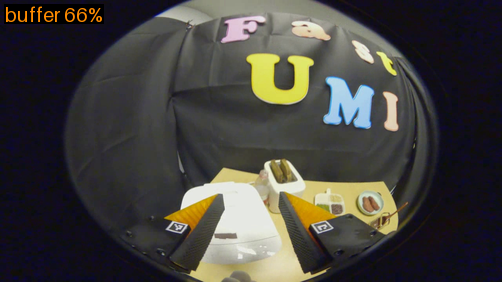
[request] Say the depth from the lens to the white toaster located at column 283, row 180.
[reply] 50.1 cm
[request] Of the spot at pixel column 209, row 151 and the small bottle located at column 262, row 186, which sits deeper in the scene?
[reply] The spot at pixel column 209, row 151
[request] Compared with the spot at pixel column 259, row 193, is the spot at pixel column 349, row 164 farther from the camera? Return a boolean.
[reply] True
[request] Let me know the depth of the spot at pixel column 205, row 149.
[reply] 82.8 cm
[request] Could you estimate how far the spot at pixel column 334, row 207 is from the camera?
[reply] 43.5 cm
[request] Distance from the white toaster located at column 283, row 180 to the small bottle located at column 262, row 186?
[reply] 10.0 cm
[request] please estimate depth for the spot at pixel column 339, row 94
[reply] 52.4 cm
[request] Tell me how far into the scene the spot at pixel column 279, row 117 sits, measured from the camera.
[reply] 65.6 cm
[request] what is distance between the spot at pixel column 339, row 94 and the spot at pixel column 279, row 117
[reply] 38.8 cm
